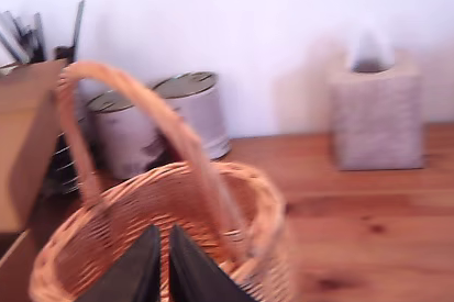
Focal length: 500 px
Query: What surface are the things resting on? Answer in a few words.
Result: A brown wooden surface
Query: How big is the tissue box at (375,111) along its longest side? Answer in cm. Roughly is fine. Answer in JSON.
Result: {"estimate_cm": 17}
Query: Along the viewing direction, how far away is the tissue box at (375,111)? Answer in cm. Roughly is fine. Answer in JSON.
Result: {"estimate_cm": 60}
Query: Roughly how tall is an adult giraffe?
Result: An adult giraffe is usually about 4.5 to 5.5 metres tall.
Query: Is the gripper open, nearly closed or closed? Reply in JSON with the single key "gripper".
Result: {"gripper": "nearly closed"}
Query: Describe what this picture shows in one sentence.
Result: A slightly blurry view of a robot gripper's dark fingers in front of a wicker basket with a handle, with two cans, a tissue box and a brown box-like object around it.
